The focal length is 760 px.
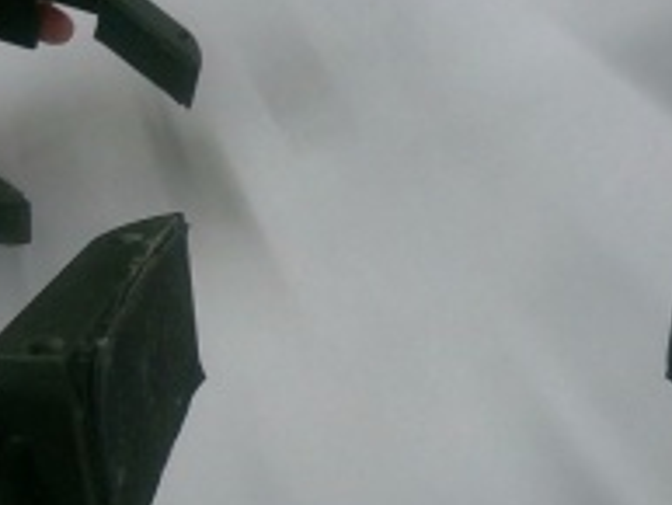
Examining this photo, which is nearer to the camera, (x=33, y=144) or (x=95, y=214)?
(x=95, y=214)

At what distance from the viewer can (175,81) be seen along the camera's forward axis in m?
0.248

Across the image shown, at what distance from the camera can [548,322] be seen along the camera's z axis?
0.635 ft

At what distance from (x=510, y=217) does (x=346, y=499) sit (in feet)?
0.304

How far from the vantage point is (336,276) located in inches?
9.23

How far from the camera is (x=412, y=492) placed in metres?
0.181

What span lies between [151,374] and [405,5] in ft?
0.821

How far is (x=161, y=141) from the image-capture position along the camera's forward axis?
0.318 meters

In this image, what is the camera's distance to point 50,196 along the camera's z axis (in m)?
0.327

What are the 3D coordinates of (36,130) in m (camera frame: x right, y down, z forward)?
(-0.139, -0.057, 0.365)

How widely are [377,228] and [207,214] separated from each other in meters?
0.071

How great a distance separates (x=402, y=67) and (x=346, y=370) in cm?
12.6

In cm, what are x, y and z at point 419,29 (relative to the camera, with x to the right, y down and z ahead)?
(3.2, -8.5, 29.3)

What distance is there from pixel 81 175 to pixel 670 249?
238mm

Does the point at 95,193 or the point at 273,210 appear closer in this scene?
the point at 273,210

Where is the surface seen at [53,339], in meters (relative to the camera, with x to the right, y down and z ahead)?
(-0.027, 0.008, 0.074)

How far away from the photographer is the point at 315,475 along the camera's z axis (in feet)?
0.641

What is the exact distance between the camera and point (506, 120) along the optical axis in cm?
24.4

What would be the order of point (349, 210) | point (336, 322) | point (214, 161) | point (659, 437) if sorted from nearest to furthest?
point (659, 437)
point (336, 322)
point (349, 210)
point (214, 161)

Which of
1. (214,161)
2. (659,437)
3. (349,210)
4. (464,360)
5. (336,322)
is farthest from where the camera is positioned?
(214,161)

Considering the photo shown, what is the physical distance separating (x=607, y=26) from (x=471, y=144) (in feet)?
0.206

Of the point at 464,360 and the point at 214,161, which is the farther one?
the point at 214,161

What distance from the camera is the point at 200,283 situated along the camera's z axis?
25.7 centimetres
